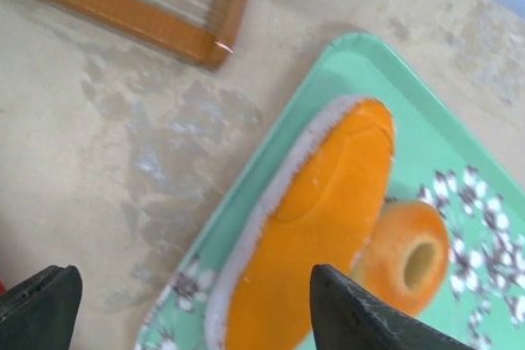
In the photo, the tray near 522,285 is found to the right of the gripper.
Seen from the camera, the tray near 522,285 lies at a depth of 468 millimetres.
